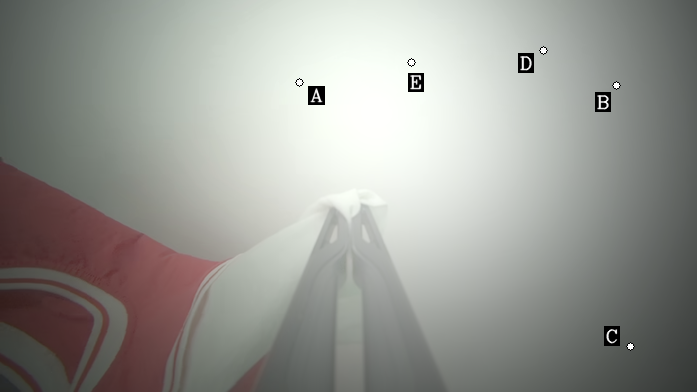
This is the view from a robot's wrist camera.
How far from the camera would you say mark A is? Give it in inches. 13.0 inches.
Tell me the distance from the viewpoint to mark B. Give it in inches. 9.2 inches.
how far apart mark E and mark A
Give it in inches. 5.4 inches.
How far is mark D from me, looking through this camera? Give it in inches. 9.6 inches.
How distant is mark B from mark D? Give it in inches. 2.9 inches.
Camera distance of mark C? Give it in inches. 10.6 inches.
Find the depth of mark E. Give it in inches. 11.2 inches.
